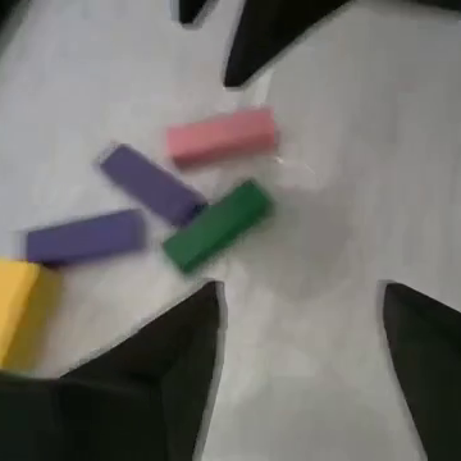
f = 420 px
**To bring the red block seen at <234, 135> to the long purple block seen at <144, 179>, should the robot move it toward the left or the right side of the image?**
left

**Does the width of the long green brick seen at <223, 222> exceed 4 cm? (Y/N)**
N

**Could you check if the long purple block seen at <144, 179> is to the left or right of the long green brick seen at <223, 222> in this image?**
left

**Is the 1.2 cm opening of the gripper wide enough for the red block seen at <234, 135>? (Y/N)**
N

